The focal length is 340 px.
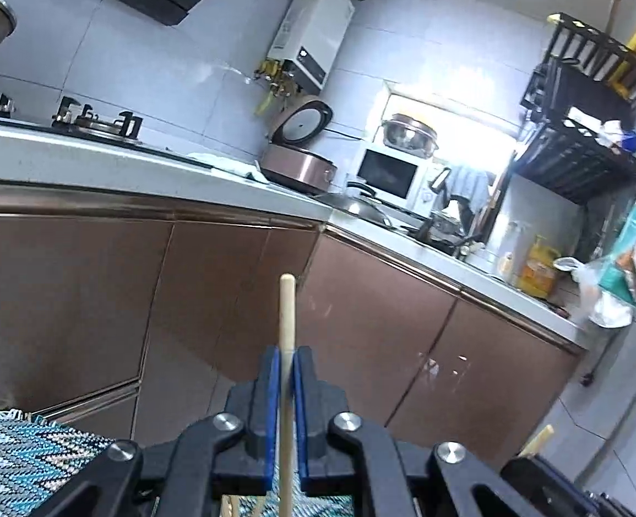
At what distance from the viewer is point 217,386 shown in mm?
841

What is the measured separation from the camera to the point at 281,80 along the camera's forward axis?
4.317 ft

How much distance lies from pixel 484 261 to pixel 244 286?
3.545 ft

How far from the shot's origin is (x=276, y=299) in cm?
95.0

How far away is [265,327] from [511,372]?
74.1cm

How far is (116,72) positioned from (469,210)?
1.31 meters

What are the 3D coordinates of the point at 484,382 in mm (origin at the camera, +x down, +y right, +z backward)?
(355, 494, -857)

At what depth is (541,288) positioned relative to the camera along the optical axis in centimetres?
116.2

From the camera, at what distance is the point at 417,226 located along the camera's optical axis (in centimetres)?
141.0

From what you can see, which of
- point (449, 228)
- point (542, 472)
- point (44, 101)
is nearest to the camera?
point (542, 472)

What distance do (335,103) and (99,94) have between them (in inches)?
44.76

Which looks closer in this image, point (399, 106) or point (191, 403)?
point (191, 403)

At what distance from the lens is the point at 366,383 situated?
0.99m

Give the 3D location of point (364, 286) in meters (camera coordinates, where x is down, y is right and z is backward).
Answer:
(0.080, 0.138, -0.984)

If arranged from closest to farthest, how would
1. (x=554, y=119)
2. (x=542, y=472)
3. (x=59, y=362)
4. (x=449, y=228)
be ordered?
(x=542, y=472) < (x=59, y=362) < (x=554, y=119) < (x=449, y=228)

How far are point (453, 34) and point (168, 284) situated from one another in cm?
173.5

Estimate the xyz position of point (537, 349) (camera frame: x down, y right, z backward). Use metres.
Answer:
(0.254, 0.636, -0.798)

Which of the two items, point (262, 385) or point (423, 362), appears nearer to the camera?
point (262, 385)

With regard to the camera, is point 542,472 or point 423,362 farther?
point 423,362

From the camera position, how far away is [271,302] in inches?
36.12

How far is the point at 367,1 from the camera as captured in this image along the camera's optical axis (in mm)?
1472

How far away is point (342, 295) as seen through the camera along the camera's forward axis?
1.01m

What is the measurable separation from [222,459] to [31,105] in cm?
93.4
